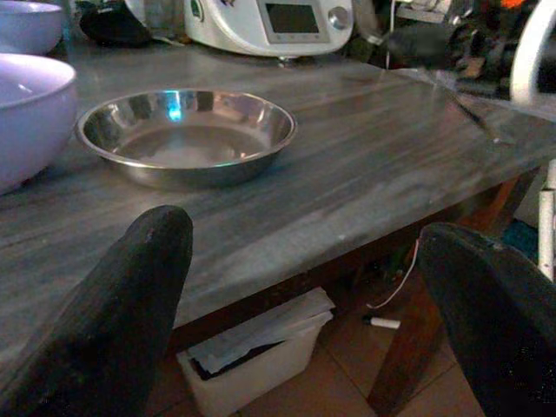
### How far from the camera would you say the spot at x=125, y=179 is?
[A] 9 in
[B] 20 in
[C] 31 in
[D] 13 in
[A]

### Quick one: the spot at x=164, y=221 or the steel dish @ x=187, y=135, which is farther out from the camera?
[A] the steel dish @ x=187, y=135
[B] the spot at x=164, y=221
[A]

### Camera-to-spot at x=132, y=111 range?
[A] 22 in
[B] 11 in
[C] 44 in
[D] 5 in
[B]

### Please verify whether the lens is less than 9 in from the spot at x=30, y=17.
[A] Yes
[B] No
[B]

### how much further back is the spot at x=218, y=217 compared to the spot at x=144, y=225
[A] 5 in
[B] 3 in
[A]

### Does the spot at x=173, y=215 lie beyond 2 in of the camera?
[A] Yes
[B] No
[A]

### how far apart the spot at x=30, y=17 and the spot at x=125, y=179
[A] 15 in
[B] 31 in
[A]

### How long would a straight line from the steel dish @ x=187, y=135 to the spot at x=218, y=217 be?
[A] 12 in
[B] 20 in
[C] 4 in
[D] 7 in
[C]

